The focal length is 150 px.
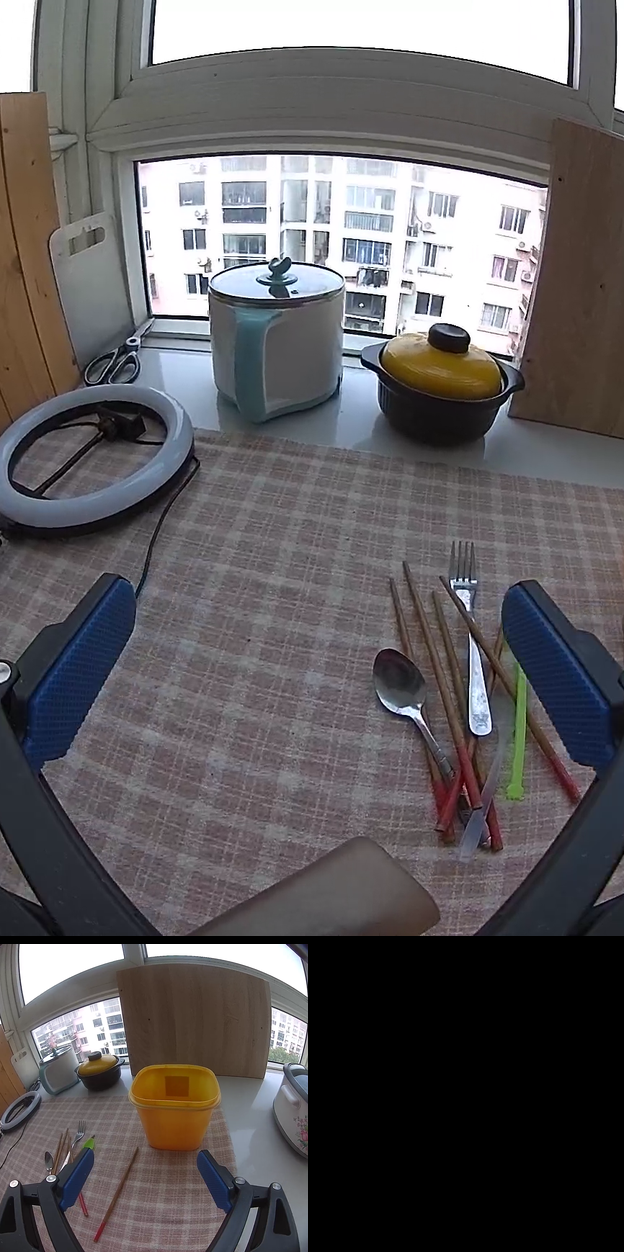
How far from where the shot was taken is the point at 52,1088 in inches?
19.18

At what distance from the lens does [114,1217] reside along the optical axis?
0.185 meters

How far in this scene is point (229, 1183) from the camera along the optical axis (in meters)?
0.065

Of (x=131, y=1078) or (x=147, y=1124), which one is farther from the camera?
(x=131, y=1078)

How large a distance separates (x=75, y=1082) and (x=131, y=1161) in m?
0.455

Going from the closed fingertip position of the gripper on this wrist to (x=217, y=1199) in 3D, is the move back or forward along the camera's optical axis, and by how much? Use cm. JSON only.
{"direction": "back", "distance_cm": 5.9}

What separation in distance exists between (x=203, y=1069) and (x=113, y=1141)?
255 millimetres

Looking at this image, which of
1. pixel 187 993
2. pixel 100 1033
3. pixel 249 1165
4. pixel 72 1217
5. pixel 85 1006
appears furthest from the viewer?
pixel 100 1033

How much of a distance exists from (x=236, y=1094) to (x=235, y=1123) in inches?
5.28

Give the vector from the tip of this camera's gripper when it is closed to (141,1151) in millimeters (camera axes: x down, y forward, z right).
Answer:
(68, 172, -20)

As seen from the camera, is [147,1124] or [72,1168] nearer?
[72,1168]

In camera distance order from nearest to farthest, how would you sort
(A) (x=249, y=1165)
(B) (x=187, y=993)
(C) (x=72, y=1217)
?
(C) (x=72, y=1217)
(A) (x=249, y=1165)
(B) (x=187, y=993)

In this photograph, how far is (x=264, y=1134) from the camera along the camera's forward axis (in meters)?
0.290

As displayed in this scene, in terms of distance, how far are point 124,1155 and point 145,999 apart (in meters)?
0.468

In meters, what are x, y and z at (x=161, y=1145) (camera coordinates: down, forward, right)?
(0.095, 0.283, 0.016)

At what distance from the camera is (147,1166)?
269 millimetres

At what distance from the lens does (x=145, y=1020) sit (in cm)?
44.5

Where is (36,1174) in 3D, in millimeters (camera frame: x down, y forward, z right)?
(192, 242, -300)

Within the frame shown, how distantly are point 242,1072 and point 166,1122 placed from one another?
0.449 m

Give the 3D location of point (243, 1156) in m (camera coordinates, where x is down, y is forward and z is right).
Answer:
(0.122, 0.256, 0.199)

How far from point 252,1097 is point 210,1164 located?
43.2 centimetres

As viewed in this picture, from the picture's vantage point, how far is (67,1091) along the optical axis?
1.736ft

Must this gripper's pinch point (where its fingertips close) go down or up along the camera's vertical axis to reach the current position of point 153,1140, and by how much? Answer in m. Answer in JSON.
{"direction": "down", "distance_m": 0.037}

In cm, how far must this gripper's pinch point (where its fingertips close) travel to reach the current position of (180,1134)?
13.1

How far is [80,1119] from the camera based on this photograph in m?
0.391

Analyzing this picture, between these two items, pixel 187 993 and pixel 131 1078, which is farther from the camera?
pixel 131 1078

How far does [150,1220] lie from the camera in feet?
0.594
